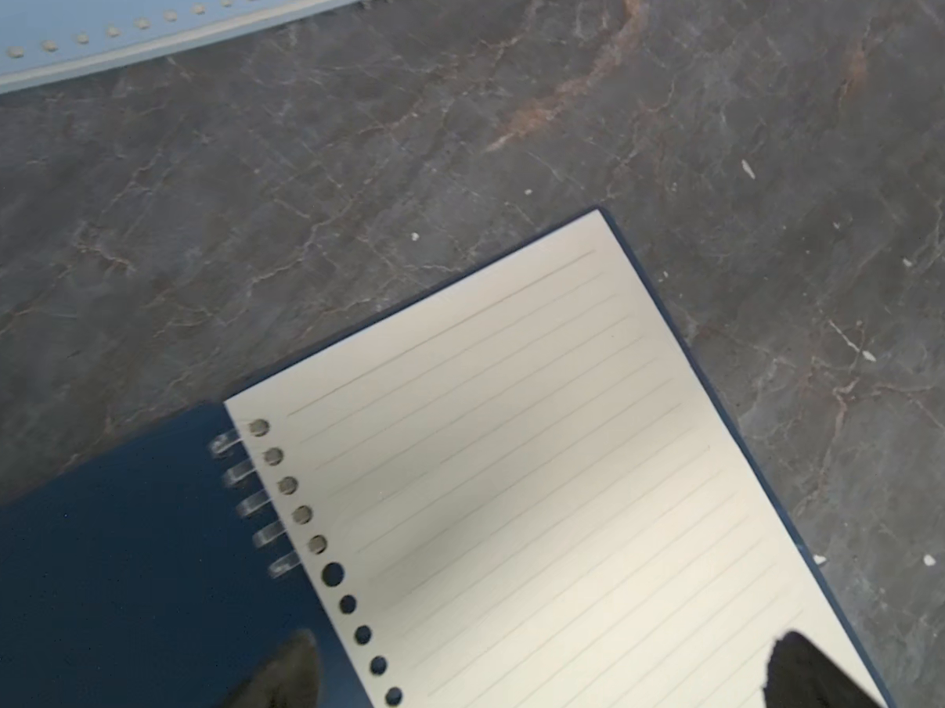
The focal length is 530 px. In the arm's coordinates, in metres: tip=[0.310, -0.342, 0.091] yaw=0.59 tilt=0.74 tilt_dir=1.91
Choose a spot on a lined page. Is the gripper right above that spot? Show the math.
Lined page: pixel (529, 494)
Going straight down, the gripper lands at: (493, 579)
Error right in the image ≈ 0.012 m
Error up in the image ≈ 0.025 m
Image right, in the arm's axes = (cos(yaw), sin(yaw)) = (cos(0.59), sin(0.59)) = (0.831, 0.556)
Image up, in the arm's axes = (-sin(yaw), cos(yaw)) = (-0.556, 0.831)
Move = error right × image right + error up × image up = 0.012 × (0.831, 0.556) + 0.025 × (-0.556, 0.831) = (-0.004, 0.027) m
Target = tip + move = (0.310, -0.342) + (-0.004, 0.027) = (0.306, -0.315) m
Distance to move = √((-0.004)² + 0.027²) = 0.027 m
Lined up (within 0.02 m)? 0.027 ≥ 0.02, so no
